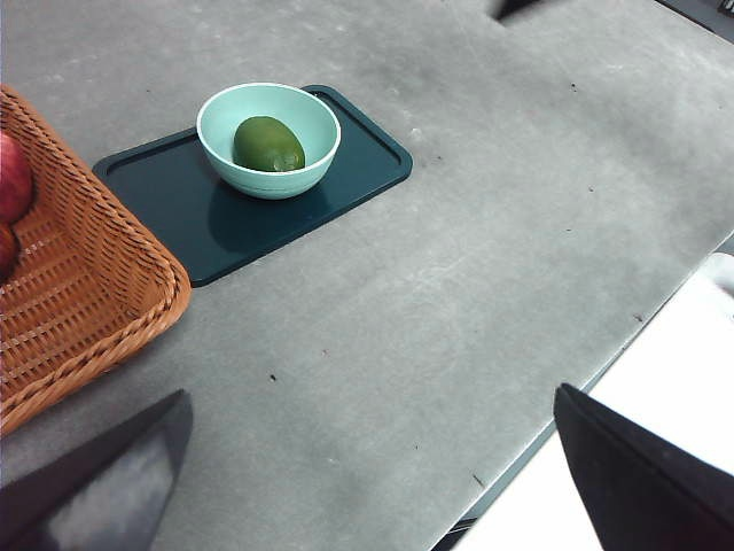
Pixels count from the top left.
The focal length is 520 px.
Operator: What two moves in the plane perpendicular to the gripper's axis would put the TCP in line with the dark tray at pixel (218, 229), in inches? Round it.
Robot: 5 in to the left; 2 in down
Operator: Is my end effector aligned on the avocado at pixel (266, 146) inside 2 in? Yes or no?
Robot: no
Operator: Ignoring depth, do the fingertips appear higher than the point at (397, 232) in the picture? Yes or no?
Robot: no
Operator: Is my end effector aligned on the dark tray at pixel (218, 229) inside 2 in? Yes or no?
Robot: no
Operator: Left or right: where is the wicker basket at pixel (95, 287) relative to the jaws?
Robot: left
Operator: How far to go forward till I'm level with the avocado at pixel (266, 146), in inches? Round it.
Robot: 14 in
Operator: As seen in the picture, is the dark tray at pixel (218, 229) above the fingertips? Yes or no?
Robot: yes
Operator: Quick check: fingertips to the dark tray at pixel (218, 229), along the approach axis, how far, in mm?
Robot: 329 mm
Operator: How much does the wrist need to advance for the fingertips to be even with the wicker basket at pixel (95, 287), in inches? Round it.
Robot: 10 in
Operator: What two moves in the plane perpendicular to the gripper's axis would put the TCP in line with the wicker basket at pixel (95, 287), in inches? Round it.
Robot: 8 in to the left; 3 in down
